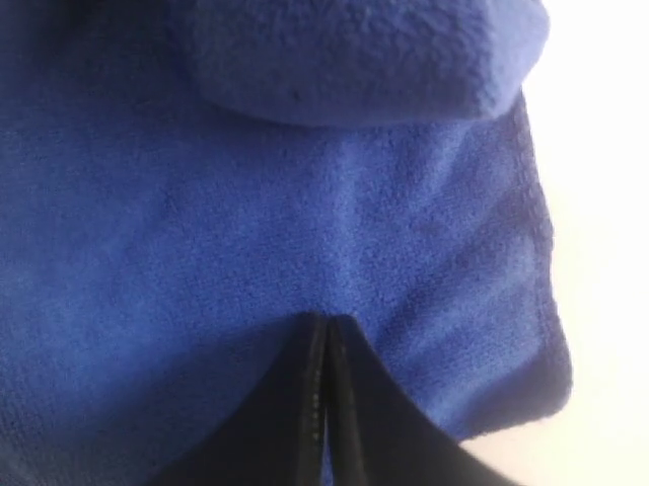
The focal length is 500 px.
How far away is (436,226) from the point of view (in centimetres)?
12.0

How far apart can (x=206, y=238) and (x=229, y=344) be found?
25 mm

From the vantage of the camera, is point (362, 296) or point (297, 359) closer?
point (297, 359)

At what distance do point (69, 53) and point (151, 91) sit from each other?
16 mm

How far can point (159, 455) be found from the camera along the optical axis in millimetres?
115

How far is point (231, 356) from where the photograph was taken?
114 millimetres

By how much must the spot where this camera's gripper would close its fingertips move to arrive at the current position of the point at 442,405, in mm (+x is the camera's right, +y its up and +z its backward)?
(30, -14, -4)

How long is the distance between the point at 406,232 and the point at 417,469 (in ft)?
0.21

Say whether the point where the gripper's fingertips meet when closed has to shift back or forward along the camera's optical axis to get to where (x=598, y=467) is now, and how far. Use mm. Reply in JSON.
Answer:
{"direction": "forward", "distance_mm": 27}

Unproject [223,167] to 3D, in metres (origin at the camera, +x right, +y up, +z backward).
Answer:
(-0.022, 0.012, -0.110)

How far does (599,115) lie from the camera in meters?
0.13

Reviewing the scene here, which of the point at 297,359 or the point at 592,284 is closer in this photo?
the point at 297,359

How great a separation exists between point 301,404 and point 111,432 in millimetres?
58

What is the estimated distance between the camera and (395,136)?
4.59 inches

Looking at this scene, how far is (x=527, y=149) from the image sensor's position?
12.2cm

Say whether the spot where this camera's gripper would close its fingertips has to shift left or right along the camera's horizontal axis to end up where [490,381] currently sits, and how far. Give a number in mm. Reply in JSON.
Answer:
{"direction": "right", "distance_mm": 43}

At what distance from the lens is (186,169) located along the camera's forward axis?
108mm

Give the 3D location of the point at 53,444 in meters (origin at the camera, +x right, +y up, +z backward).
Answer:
(-0.058, -0.048, -0.109)

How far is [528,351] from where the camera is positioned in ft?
0.42

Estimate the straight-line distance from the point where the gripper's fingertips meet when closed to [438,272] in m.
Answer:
0.03

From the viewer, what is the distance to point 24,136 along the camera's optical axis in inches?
3.92

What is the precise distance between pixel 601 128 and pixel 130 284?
12.3 centimetres

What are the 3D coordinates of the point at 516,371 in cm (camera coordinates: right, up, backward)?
(4.9, -3.8, -12.9)

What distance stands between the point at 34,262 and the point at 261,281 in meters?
0.05
